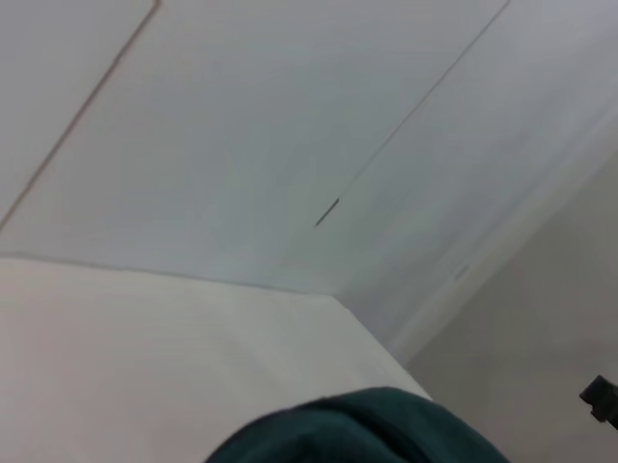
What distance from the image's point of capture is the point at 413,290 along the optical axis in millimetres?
1255

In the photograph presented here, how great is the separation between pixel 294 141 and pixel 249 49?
13.8 centimetres

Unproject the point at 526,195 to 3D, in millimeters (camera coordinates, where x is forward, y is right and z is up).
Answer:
(1317, 498, 87)

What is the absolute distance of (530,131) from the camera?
1018 millimetres

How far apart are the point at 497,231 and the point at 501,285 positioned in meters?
0.433

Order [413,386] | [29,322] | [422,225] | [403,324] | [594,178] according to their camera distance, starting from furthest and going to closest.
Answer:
1. [594,178]
2. [403,324]
3. [422,225]
4. [413,386]
5. [29,322]

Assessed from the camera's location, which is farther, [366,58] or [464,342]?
[464,342]

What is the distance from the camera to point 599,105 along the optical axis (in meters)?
1.185

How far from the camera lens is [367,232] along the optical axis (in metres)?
0.859

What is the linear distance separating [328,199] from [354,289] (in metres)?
0.337

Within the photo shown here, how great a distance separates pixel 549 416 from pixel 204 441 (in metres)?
1.511

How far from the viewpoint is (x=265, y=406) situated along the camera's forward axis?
1.737 ft

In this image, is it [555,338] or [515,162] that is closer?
[515,162]

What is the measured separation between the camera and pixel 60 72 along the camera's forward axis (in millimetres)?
367

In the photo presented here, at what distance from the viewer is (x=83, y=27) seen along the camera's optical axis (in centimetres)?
35.7

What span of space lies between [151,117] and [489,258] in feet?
4.111

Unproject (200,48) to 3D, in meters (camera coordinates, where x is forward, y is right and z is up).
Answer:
(0.418, -0.072, 0.131)

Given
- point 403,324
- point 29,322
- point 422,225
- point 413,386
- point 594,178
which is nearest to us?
point 29,322

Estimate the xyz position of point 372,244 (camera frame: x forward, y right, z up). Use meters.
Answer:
(0.905, 0.107, -0.016)

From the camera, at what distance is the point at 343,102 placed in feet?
1.905

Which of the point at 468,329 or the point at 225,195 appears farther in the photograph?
the point at 468,329

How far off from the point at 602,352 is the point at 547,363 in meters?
0.143

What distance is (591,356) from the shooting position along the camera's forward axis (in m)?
1.641
